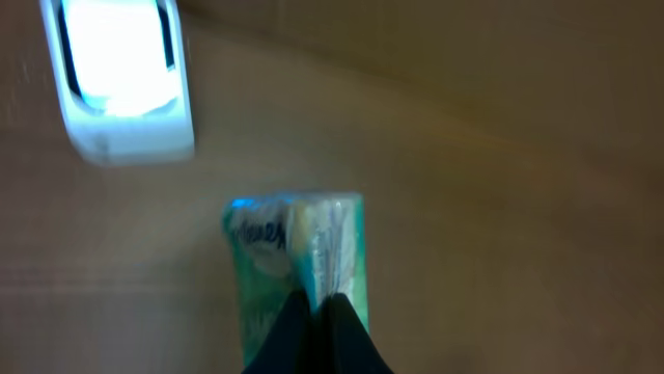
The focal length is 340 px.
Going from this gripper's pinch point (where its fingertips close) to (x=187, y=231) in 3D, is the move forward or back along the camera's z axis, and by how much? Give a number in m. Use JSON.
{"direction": "forward", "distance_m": 0.214}

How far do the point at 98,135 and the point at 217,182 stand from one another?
106 mm

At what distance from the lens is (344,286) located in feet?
0.305

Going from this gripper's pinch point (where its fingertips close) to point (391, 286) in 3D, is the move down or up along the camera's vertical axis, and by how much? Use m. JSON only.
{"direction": "down", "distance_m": 0.072}

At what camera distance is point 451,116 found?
1.427 feet

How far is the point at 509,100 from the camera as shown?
1.543 feet

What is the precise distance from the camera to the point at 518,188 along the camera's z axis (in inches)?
17.42

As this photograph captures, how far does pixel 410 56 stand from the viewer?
431 millimetres

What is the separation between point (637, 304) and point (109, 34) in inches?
26.96

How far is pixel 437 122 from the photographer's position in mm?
426

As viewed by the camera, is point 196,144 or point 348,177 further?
point 348,177

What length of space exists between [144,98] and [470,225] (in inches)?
14.40

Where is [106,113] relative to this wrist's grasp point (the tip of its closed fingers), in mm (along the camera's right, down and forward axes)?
(-168, -89, 156)

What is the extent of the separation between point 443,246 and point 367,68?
23.1cm

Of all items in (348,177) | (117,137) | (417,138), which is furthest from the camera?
(417,138)

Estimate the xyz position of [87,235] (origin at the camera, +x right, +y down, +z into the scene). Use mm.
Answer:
(-206, 43, 284)

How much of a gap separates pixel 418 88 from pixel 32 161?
1.333ft

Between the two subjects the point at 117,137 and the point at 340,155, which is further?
the point at 340,155

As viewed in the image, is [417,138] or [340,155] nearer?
[340,155]

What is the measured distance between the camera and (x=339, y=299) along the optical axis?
8.5cm

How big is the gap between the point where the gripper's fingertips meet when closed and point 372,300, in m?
0.271

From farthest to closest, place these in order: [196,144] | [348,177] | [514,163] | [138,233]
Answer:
[514,163] > [348,177] > [196,144] > [138,233]

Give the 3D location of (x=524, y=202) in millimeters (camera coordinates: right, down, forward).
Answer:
(257, 22, 441)

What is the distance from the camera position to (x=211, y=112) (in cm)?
34.1

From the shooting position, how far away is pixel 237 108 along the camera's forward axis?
0.350 meters

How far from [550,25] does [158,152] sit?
593 mm

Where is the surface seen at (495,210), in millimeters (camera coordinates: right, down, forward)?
(210, 32, 423)
